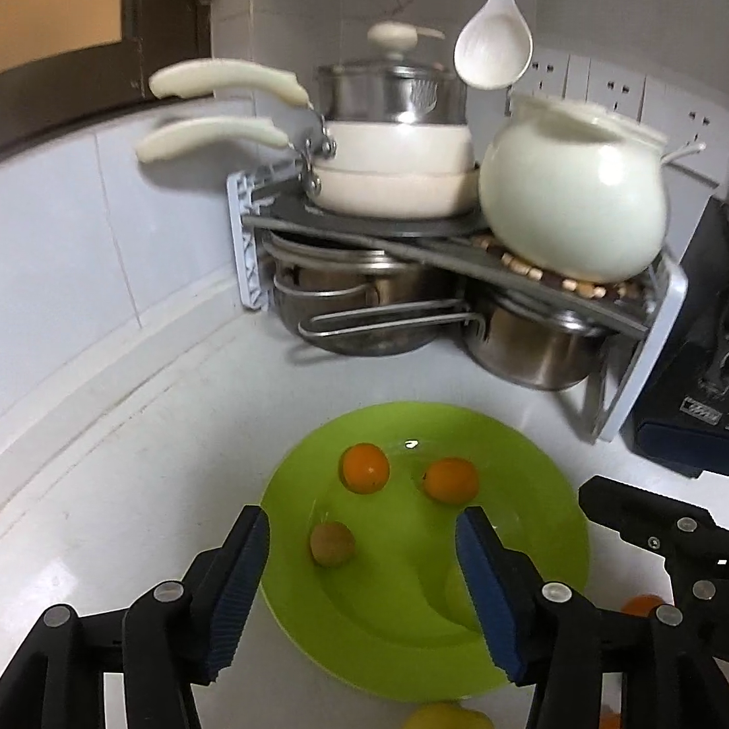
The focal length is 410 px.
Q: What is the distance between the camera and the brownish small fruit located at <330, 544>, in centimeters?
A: roughly 23.0 centimeters
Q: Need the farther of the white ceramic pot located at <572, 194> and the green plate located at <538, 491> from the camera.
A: the green plate
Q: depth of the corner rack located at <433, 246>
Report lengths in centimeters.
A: roughly 30.1 centimeters
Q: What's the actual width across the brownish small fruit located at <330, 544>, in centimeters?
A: roughly 2.9 centimeters
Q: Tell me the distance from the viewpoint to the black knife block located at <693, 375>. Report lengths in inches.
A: roughly 9.9 inches
